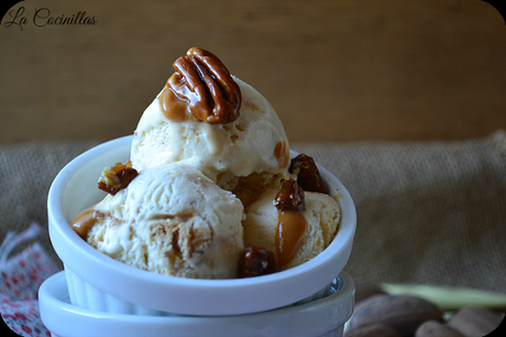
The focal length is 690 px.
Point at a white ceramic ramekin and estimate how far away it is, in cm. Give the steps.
Location: (168, 290)
Endpoints: (50, 235), (327, 283)
Apparent size = sqrt((327 - 50)^2 + (283 - 235)^2) = 281 px
Physical size ≈ 8.2 cm
Distance = focal length * physical size / apparent size = 690 * 8.2 / 281 = 20.1 cm
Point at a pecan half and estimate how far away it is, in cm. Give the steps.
Location: (206, 87)
Endpoints: (180, 57), (233, 120)
Apparent size = sqrt((233 - 180)^2 + (120 - 57)^2) = 82 px
Physical size ≈ 2.7 cm
Distance = focal length * physical size / apparent size = 690 * 2.7 / 82 = 22.7 cm
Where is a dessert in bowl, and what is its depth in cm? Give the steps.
Location: (218, 231)
Endpoints: (48, 218), (350, 196)
Apparent size = sqrt((350 - 48)^2 + (218 - 196)^2) = 303 px
Physical size ≈ 9.5 cm
Distance = focal length * physical size / apparent size = 690 * 9.5 / 303 = 21.6 cm
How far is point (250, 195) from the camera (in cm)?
24.6
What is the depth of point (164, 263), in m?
0.20
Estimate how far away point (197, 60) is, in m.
0.24
